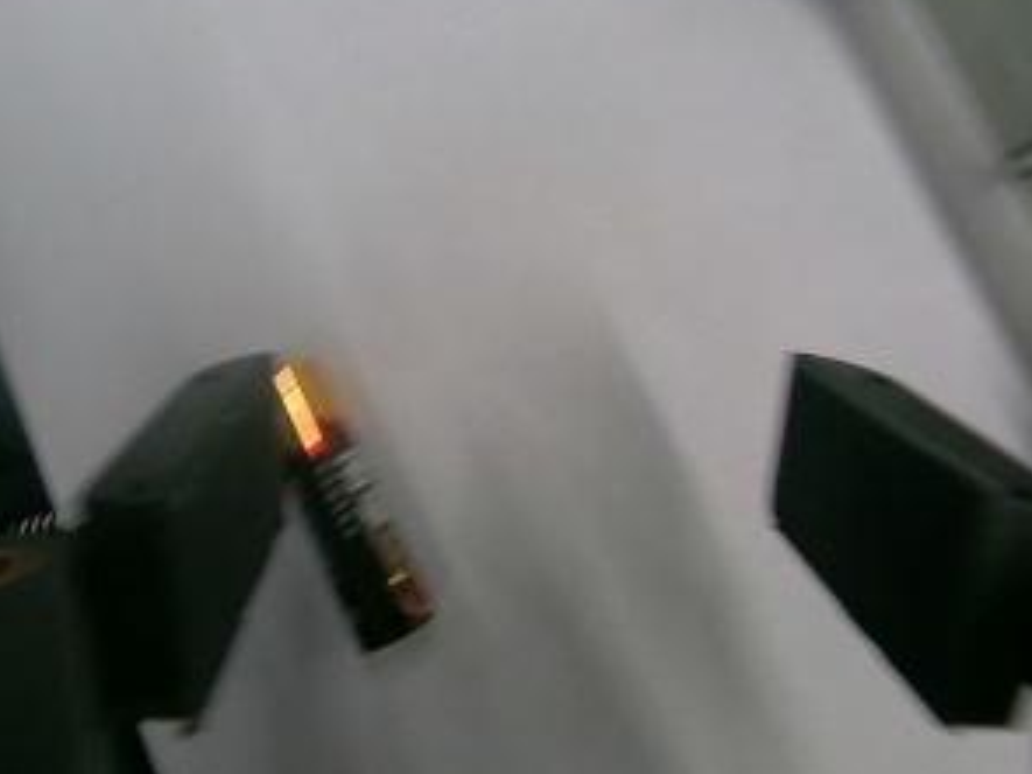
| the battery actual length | 49 mm. |
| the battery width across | 12 mm. |
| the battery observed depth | 127 mm. |
